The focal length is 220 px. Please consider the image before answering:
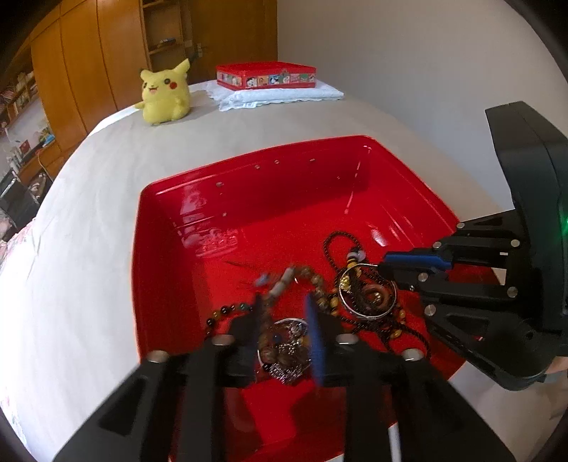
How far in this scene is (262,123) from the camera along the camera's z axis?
0.388 m

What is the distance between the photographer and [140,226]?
145 mm

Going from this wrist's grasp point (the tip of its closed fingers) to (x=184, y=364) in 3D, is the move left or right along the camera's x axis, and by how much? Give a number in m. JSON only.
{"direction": "left", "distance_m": 0.038}

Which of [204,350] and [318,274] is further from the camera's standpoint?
[318,274]

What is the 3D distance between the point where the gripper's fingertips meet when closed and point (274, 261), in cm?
7.5

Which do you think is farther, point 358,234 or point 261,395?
point 358,234

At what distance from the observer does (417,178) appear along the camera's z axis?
0.177 meters

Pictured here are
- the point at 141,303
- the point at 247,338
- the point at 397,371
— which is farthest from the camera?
the point at 141,303

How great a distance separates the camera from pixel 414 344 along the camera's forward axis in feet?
0.491

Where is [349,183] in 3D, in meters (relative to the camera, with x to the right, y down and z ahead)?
(0.083, -0.074, 0.261)

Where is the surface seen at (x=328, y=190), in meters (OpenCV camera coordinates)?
(0.053, -0.062, 0.254)

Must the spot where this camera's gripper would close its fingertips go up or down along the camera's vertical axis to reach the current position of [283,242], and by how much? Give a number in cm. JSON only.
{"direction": "up", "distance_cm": 3.4}

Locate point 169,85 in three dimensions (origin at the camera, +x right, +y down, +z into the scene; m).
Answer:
(-0.257, -0.350, 0.346)

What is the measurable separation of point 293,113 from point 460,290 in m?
0.467

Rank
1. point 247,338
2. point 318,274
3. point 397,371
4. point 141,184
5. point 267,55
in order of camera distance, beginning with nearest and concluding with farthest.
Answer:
point 397,371
point 247,338
point 318,274
point 141,184
point 267,55

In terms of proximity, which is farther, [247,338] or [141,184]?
[141,184]

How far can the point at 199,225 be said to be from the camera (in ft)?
0.721

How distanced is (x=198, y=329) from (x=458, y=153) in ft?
3.716

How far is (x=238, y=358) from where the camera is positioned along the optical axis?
0.072m

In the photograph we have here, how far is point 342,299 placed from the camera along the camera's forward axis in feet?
0.561

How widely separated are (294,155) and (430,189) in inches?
5.49

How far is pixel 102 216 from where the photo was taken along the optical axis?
23.6 cm

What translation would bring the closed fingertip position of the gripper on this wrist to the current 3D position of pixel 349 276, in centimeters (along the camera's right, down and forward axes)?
(5.6, -0.5, 4.9)

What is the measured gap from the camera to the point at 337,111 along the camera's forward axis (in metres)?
0.448

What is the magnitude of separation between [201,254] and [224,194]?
0.209ft

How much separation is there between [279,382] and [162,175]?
1.024 feet

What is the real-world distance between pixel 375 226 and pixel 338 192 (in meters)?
0.063
